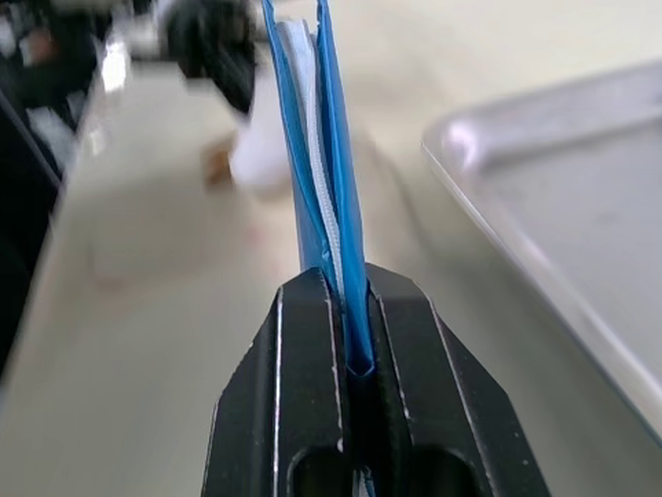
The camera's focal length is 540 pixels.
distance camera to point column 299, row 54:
5in
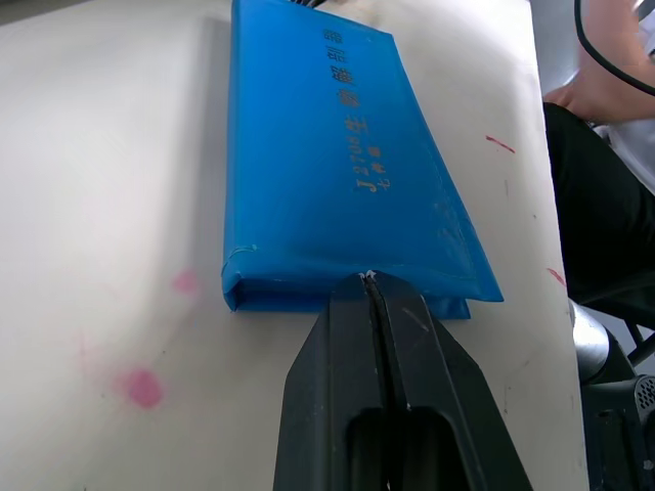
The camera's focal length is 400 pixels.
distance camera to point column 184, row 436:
3in
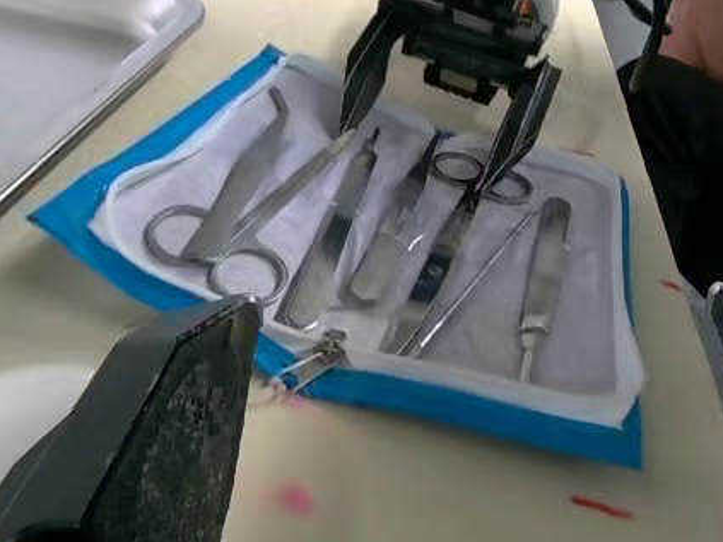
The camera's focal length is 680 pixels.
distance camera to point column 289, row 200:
10in
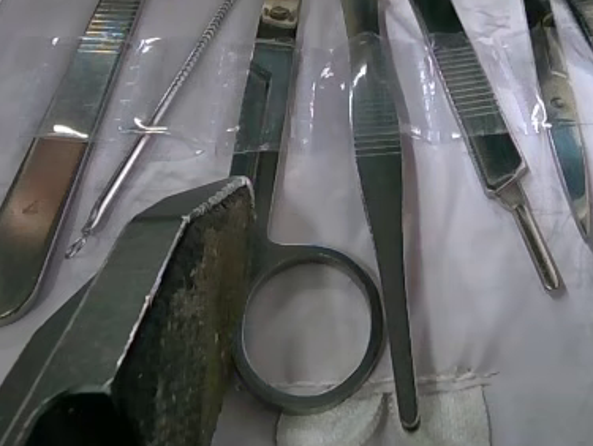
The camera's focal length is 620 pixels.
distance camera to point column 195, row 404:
3in
